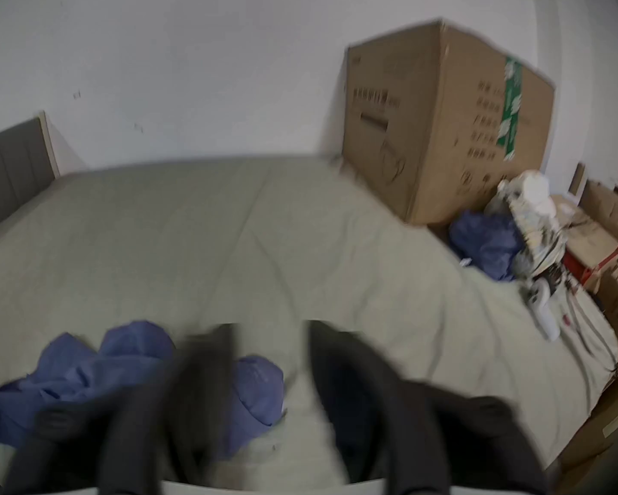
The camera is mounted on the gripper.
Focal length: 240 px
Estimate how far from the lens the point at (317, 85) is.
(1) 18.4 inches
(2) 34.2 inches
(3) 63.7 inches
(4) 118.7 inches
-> 2
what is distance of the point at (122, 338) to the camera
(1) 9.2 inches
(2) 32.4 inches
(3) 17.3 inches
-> 1
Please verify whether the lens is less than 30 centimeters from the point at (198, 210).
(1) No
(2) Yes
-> 1
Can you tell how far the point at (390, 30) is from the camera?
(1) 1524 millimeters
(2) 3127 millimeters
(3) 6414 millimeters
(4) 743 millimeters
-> 4
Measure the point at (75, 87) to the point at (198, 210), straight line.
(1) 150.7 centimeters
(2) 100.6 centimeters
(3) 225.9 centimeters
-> 2
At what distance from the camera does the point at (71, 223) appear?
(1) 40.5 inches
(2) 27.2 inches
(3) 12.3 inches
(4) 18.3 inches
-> 4
